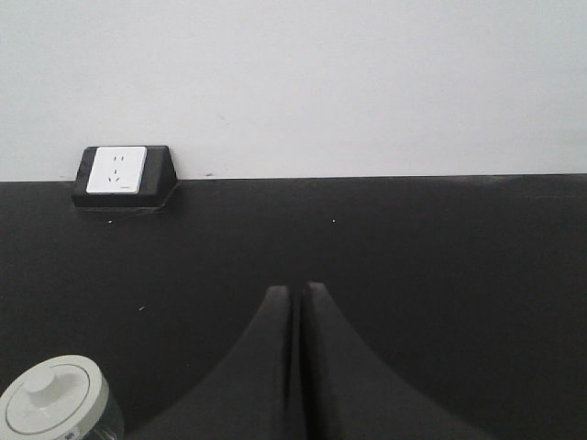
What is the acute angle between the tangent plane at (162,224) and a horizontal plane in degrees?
0

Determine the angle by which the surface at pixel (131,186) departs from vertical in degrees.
58

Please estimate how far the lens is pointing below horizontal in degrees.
35

